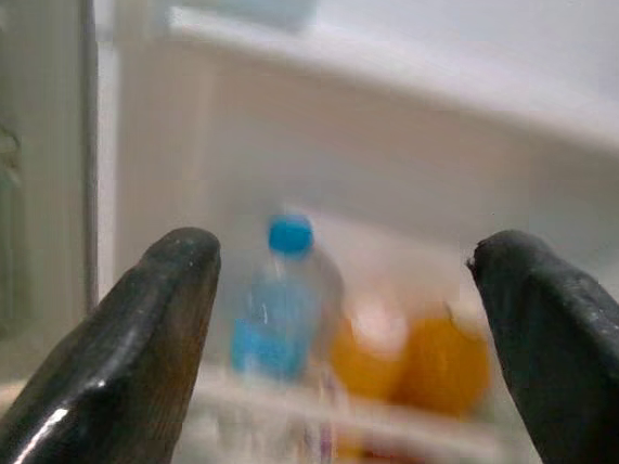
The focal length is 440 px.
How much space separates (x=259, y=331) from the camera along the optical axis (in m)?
0.299

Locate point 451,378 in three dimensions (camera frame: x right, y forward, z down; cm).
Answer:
(9.5, 29.5, 9.9)

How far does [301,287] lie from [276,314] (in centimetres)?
2.5

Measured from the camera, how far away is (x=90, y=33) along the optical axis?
10.04 inches

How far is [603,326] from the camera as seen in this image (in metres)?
0.062

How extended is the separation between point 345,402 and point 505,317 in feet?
0.792

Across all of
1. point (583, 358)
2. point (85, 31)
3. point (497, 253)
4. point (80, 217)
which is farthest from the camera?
point (80, 217)

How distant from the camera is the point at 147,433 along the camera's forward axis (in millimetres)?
65

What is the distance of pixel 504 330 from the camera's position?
0.087 meters

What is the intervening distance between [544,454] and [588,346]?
0.023 m

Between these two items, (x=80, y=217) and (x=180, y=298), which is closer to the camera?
(x=180, y=298)

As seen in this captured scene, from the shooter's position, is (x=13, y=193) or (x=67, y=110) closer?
(x=67, y=110)

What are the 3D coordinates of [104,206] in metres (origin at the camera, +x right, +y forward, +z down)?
(-0.144, 0.314, -0.018)

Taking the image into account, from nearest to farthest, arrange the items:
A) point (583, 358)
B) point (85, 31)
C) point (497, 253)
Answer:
point (583, 358)
point (497, 253)
point (85, 31)

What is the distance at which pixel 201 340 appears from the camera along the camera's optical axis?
9.0cm

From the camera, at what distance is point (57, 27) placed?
0.890 feet

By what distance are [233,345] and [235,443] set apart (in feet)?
0.237

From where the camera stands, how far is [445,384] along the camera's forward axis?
0.968 ft

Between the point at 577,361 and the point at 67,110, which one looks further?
the point at 67,110

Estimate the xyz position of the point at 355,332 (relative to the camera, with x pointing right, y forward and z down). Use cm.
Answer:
(3.0, 29.3, 6.6)

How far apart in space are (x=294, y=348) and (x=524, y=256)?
0.805 ft

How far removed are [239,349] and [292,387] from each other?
1.81 inches

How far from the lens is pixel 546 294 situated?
7.2 cm
